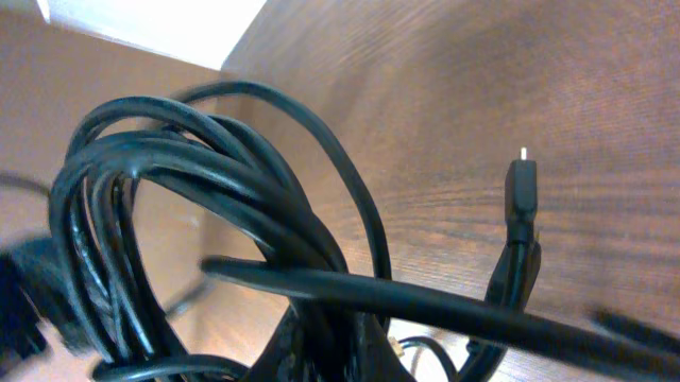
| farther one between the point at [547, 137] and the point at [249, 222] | the point at [547, 137] |
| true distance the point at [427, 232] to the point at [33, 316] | 23.7 cm |
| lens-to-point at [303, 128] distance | 43.6 cm |
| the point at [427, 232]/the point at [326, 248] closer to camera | the point at [326, 248] |
